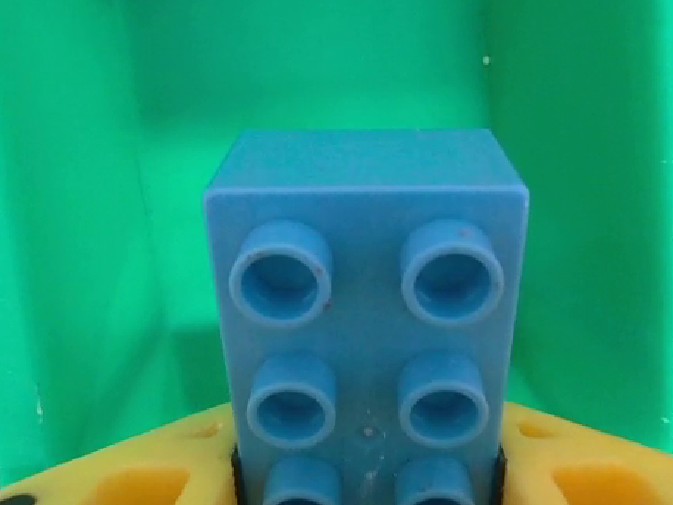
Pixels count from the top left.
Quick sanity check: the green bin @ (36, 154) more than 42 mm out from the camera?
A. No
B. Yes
B
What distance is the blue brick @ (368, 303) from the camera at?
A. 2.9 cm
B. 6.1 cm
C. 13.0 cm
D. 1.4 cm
B
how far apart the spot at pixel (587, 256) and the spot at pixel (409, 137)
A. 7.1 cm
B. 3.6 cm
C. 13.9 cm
A
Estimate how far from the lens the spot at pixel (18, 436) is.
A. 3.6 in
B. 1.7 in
A
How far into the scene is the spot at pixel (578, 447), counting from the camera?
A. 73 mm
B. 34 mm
A
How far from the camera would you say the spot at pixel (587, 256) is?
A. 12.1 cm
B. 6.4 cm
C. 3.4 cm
A
